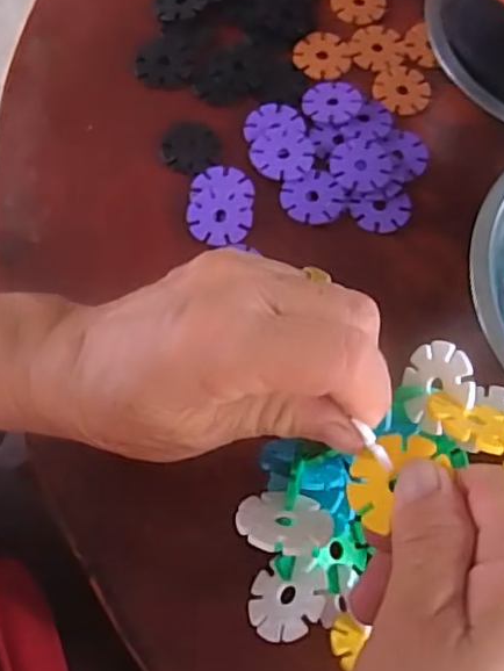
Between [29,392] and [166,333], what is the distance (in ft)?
0.190

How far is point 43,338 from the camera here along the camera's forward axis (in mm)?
240

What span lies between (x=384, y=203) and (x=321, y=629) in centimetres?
20.8

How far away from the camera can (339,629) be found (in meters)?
0.265

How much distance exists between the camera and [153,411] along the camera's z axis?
0.213 metres

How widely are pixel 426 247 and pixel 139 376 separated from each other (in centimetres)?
20.0

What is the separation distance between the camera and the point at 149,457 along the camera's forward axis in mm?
235

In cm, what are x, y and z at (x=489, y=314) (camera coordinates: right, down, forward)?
(10.3, -0.9, 29.8)

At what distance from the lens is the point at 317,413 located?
215 millimetres

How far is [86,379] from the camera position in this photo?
0.731 feet

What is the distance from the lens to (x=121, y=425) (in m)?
0.224

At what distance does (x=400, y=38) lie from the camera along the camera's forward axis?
0.403 meters

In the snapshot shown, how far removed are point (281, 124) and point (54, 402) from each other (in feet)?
0.697

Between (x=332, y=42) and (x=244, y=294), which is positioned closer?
(x=244, y=294)

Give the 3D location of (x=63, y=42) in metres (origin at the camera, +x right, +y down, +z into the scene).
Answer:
(-0.102, -0.160, 0.395)

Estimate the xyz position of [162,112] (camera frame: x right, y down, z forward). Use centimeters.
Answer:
(-4.8, -12.1, 38.6)

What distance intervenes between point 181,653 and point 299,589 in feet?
0.243

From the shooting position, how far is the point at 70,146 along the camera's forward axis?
1.223 ft

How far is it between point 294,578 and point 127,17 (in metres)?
0.318

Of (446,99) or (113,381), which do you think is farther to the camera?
(446,99)
